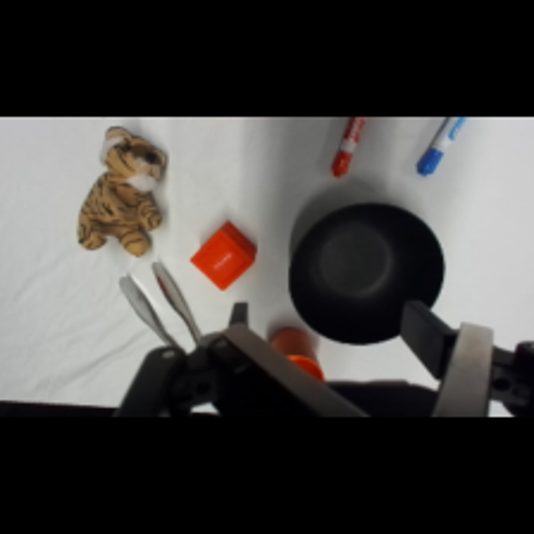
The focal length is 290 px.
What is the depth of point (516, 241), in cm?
37.4
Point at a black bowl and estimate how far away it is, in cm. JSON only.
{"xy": [368, 268], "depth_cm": 39.2}
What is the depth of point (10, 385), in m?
0.49
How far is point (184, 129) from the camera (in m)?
0.35
